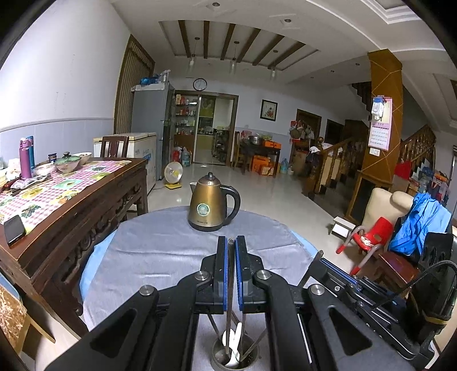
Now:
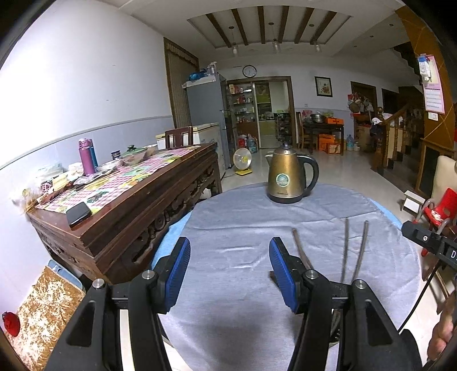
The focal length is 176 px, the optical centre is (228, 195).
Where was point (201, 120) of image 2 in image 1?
[141, 126]
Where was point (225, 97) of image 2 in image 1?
[169, 107]
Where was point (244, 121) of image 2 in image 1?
[182, 133]
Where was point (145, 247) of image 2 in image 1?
[73, 267]
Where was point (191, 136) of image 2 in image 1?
[126, 147]
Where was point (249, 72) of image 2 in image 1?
[199, 85]
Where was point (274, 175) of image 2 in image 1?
[195, 204]
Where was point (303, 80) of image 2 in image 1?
[250, 102]
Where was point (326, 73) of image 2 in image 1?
[275, 98]
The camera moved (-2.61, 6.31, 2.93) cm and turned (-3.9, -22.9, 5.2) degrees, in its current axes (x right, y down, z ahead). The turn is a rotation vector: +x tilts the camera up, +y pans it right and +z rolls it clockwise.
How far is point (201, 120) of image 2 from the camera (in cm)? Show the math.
Same point in image 1: (141, 126)
Lens distortion: too large to triangulate
Depth by eye: about 290.8 cm
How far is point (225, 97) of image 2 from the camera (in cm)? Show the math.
Same point in image 1: (169, 107)
Lens distortion: too large to triangulate
Depth by eye: about 299.9 cm
